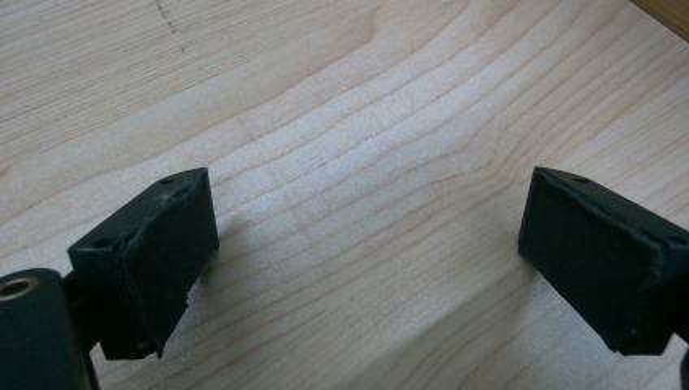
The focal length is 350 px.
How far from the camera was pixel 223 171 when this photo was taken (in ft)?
0.35

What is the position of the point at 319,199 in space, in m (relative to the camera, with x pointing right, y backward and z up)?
(-0.007, -0.103, -0.001)

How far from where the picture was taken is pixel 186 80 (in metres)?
0.12

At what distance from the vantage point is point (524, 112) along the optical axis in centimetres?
11.6

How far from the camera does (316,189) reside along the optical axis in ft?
0.34

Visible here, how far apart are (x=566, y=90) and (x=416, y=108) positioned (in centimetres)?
5.3

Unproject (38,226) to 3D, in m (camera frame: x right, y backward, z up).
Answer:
(-0.086, -0.098, -0.009)

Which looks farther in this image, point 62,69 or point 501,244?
point 62,69

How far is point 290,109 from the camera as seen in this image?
11.5 cm

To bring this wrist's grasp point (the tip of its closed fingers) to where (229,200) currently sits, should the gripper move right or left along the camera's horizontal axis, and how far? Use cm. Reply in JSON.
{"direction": "left", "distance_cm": 4.3}

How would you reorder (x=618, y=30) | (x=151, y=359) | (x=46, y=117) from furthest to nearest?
1. (x=618, y=30)
2. (x=46, y=117)
3. (x=151, y=359)

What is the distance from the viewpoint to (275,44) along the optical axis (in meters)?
0.13

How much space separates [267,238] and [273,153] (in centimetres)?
2.7

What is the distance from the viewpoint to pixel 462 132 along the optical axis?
0.11 meters

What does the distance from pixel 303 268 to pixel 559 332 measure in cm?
6.8

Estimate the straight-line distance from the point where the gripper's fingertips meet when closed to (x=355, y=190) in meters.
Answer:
0.01

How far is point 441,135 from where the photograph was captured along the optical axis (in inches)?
4.42

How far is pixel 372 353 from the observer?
86mm

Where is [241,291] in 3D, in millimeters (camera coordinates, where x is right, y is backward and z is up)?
(-27, -92, -25)

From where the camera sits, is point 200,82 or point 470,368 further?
point 200,82

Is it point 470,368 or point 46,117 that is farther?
point 46,117

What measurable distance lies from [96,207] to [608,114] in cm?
16.4

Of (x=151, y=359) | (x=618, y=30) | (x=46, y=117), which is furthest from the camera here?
(x=618, y=30)

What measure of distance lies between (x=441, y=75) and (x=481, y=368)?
9.2 centimetres

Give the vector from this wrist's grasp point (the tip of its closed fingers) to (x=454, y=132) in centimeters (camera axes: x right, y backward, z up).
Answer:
(2.5, 0.0, 2.7)

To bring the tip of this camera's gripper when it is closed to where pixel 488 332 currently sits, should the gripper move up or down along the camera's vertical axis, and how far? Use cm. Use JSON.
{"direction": "down", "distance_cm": 2.8}

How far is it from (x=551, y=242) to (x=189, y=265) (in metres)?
0.08
